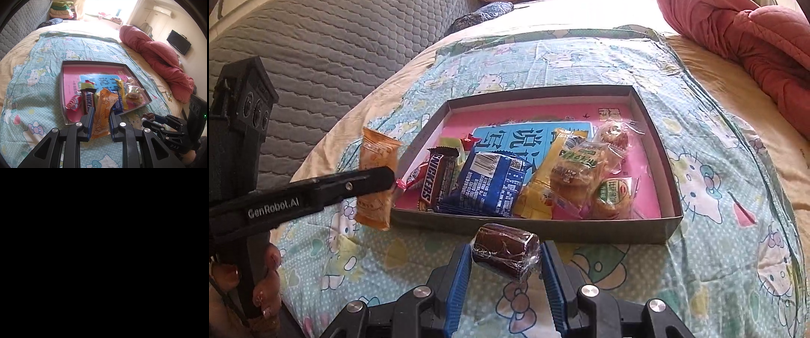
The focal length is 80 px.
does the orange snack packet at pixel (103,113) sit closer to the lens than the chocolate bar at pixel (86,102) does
yes
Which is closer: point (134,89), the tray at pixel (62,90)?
the tray at pixel (62,90)
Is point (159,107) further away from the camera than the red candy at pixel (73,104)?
yes
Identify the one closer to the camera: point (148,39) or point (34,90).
point (34,90)
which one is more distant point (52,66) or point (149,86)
point (149,86)
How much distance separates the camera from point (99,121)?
approx. 10.1 cm
